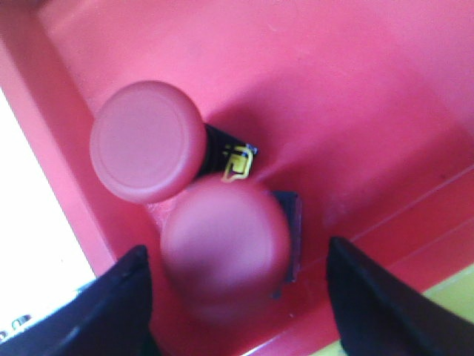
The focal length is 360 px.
1. am i left of the red plastic tray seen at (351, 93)
Yes.
2. How far is it, along the gripper's heading, from the fingertips to the red plastic tray in centimeters?
7.6 centimeters.
